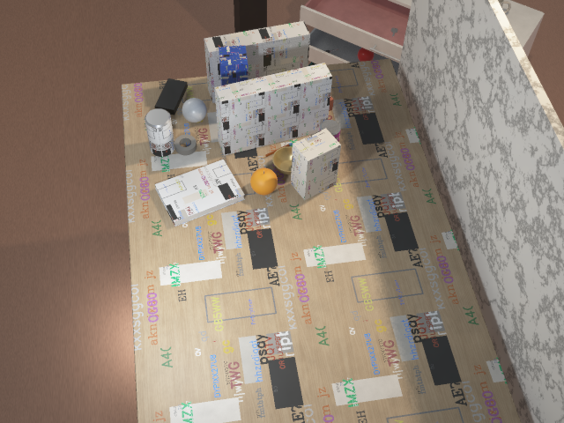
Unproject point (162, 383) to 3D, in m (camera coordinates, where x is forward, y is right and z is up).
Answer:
(1.581, -0.256, -0.369)

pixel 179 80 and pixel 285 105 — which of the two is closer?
pixel 285 105

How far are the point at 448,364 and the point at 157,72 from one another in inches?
90.54

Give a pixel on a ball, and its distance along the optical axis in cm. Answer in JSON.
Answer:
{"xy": [194, 110], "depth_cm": 197.7}

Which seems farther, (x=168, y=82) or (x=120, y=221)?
(x=120, y=221)

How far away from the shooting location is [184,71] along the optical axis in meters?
3.474

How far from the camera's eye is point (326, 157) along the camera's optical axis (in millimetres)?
1788

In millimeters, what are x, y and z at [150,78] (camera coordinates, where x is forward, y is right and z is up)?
(3442, -615, 619)

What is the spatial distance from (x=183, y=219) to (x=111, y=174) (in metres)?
1.378

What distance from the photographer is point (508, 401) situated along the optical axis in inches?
61.98

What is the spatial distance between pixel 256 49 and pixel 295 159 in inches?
13.89

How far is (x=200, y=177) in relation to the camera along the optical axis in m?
1.890

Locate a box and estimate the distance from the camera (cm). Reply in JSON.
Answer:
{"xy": [272, 107], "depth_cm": 187.7}

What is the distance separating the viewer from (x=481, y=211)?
5.653 feet

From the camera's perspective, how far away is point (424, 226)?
6.032 ft

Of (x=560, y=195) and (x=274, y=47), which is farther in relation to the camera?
(x=274, y=47)

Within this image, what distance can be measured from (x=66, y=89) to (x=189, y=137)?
1641 millimetres

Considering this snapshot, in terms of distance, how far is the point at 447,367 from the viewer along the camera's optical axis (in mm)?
1618

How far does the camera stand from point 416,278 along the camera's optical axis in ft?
5.743
